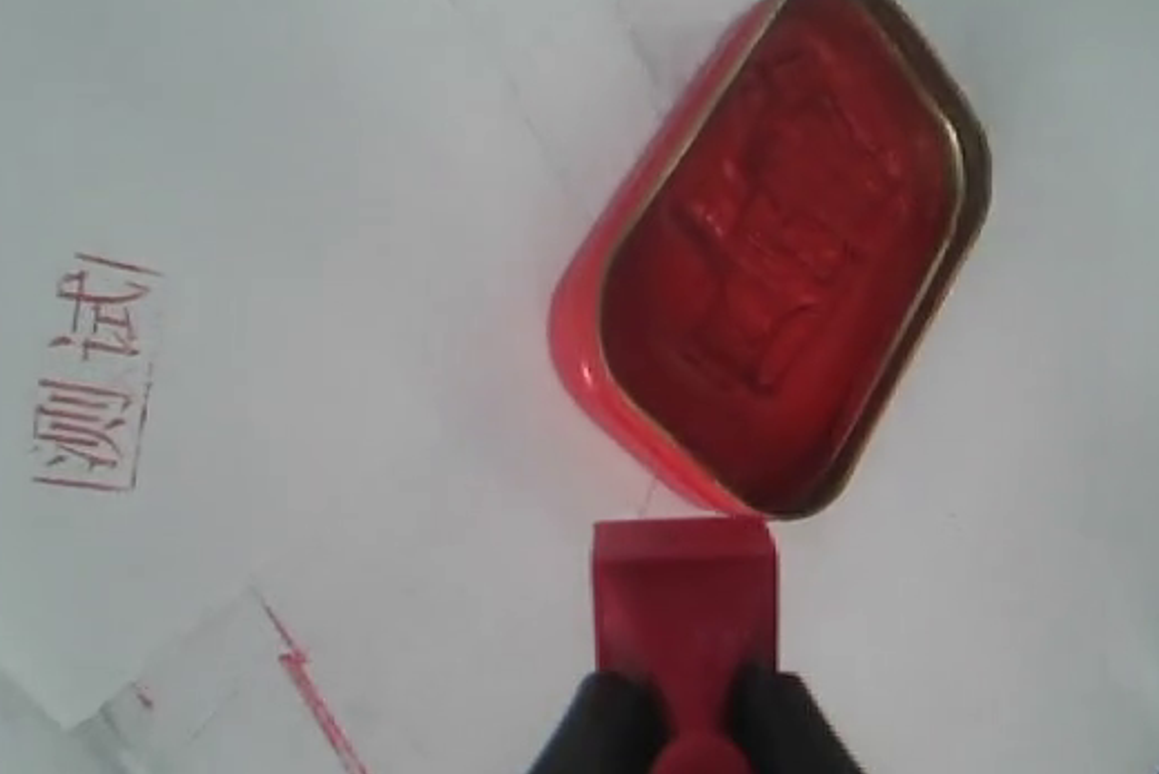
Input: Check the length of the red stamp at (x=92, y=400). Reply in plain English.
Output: Along its longest axis, the red stamp at (x=92, y=400) measures 4 centimetres.
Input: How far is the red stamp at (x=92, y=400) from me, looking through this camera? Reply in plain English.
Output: The distance between the lens and the red stamp at (x=92, y=400) is 19 centimetres.
